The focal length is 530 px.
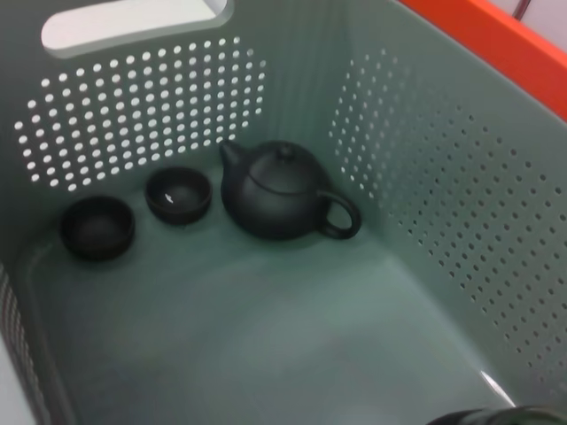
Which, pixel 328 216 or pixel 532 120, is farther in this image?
pixel 328 216

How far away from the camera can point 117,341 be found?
34.3 centimetres

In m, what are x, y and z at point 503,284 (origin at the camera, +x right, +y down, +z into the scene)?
(0.136, 0.044, 0.343)

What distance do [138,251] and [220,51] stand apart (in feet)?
0.496

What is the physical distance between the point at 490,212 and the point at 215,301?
0.188 metres

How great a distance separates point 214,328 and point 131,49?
0.599 ft

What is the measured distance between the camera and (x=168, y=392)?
1.075 ft

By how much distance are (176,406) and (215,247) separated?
4.62 inches

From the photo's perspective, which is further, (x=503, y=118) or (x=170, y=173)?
(x=170, y=173)

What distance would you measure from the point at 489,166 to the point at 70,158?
0.264 metres

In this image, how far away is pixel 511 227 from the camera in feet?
1.055

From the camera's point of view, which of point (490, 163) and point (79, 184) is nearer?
point (490, 163)

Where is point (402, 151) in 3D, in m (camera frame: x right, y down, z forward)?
(0.079, -0.045, 0.373)

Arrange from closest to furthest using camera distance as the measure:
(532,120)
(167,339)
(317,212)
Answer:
(532,120) → (167,339) → (317,212)

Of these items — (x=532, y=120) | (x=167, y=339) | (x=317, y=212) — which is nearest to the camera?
(x=532, y=120)

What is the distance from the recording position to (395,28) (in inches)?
13.29

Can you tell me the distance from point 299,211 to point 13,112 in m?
0.195

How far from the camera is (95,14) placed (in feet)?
1.854

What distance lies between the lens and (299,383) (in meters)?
0.342

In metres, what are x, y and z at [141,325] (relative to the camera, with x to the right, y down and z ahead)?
(-0.095, 0.071, 0.348)

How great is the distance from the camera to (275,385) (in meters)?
0.339

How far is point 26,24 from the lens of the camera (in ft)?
0.892

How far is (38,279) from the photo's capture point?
1.189 feet
